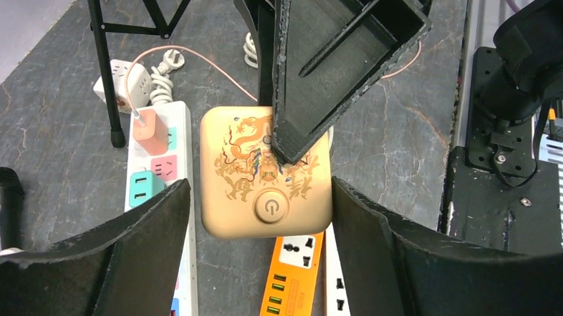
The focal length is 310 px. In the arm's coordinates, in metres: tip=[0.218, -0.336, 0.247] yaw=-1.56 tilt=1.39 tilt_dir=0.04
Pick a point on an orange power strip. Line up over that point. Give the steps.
Orange power strip: at (287, 301)
Where the gripper would land: (260, 186)
Offset right in the image ~ -0.002 m
Offset up in the image ~ -0.040 m
Image right, in the arm's axes = (cos(yaw), sin(yaw)) = (cos(-1.56), sin(-1.56)) = (0.011, -1.000)
Image up, in the arm's axes = (-sin(yaw), cos(yaw)) = (1.000, 0.011)
Move = offset right * image right + offset up * image up = -0.002 * (0.011, -1.000) + (-0.040) * (1.000, 0.011) = (-0.040, 0.002) m
Target = tip + move = (0.218, -0.336) + (-0.040, 0.002) = (0.178, -0.334) m
Distance to move = sqrt((-0.040)**2 + 0.002**2) = 0.040 m
Lined up before the move (within 0.02 m)? 0.040 >= 0.02, so no
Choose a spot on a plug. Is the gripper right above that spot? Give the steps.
Plug: at (150, 129)
Where the gripper would land: (260, 186)
Offset right in the image ~ -0.152 m
Offset up in the image ~ 0.142 m
Image right, in the arm's axes = (cos(yaw), sin(yaw)) = (cos(-1.56), sin(-1.56)) = (0.011, -1.000)
Image up, in the arm's axes = (-sin(yaw), cos(yaw)) = (1.000, 0.011)
Move = offset right * image right + offset up * image up = -0.152 * (0.011, -1.000) + 0.142 * (1.000, 0.011) = (0.140, 0.154) m
Target = tip + move = (0.218, -0.336) + (0.140, 0.154) = (0.358, -0.182) m
Distance to move = sqrt(0.140**2 + 0.154**2) = 0.208 m
Lined up (within 0.02 m)? 0.208 >= 0.02, so no
